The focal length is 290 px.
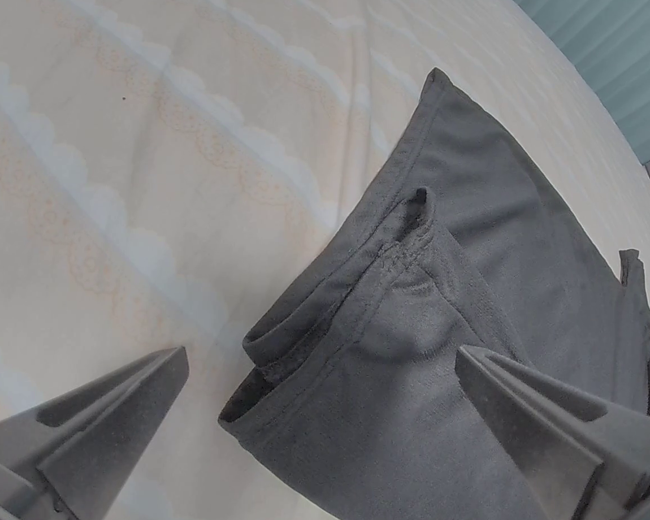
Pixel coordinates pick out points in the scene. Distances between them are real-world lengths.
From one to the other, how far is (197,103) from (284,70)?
0.063 meters

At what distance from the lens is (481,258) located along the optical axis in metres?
0.176

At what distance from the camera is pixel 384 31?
222mm

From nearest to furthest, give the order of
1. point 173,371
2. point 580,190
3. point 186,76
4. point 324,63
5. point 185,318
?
point 173,371 < point 185,318 < point 186,76 < point 324,63 < point 580,190

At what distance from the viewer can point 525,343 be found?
17.7 centimetres

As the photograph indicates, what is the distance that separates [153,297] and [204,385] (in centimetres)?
3.9

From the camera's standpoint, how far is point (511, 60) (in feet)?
1.165

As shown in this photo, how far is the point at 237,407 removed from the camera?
0.104 metres

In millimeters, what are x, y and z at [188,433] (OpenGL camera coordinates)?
(-50, -67, -98)

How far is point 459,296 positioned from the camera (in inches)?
5.97

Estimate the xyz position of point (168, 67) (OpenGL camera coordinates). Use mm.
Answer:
(-89, 105, -129)

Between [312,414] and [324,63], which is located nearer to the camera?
[312,414]

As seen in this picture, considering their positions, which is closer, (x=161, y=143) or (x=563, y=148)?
(x=161, y=143)

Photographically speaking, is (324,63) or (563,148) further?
(563,148)

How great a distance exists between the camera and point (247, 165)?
13.4cm

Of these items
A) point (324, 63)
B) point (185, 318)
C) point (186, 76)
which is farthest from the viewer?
point (324, 63)

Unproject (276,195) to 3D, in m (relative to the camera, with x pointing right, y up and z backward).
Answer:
(-0.024, 0.030, -0.137)

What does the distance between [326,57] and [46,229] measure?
198mm

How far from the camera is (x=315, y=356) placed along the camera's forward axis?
0.113 meters

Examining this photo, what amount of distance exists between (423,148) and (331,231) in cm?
9.5

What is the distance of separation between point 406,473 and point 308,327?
8.3 cm

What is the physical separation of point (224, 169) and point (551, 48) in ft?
3.536

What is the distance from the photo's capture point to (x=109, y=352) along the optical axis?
93 mm
